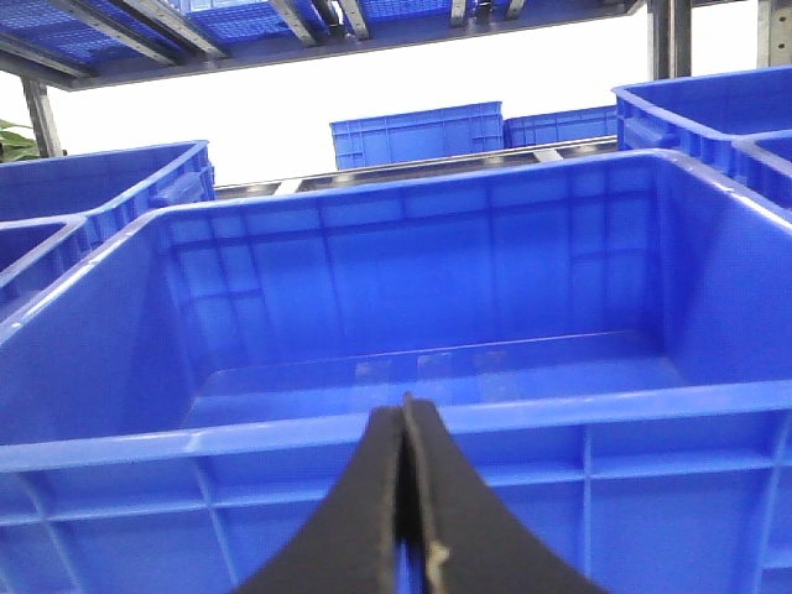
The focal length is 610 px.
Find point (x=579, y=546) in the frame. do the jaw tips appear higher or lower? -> higher
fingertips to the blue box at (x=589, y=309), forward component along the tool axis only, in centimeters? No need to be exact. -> 39 cm
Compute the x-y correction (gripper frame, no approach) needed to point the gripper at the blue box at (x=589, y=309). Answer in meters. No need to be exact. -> right: 0.17 m / down: 0.14 m
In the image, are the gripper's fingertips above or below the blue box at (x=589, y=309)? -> below
